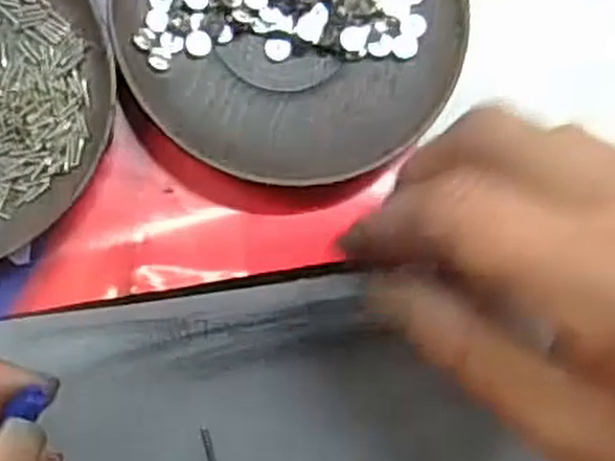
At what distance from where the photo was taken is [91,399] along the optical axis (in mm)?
244

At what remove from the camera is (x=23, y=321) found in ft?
0.80

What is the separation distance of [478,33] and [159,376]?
0.524 feet

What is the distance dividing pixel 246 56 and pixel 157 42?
31mm

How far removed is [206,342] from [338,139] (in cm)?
7.9

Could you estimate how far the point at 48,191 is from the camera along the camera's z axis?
24.8 centimetres

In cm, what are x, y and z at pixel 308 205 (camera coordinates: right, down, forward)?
(-0.1, -0.8, 27.2)

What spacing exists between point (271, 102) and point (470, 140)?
8.8 cm

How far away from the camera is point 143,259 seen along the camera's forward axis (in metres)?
0.26

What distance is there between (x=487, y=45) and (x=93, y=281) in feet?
0.51

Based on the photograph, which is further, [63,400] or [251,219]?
[251,219]

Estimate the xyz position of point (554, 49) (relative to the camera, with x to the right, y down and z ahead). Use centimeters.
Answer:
(8.4, -6.3, 30.7)

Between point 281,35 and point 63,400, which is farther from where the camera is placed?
point 281,35

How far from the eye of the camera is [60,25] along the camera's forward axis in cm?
25.7

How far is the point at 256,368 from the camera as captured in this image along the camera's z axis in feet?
0.84

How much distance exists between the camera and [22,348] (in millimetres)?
241

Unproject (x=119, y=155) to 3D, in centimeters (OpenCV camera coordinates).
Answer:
(-6.2, -2.5, 26.6)

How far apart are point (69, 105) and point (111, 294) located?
0.06m

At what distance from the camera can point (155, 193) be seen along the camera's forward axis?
0.27 metres

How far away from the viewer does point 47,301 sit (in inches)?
9.79
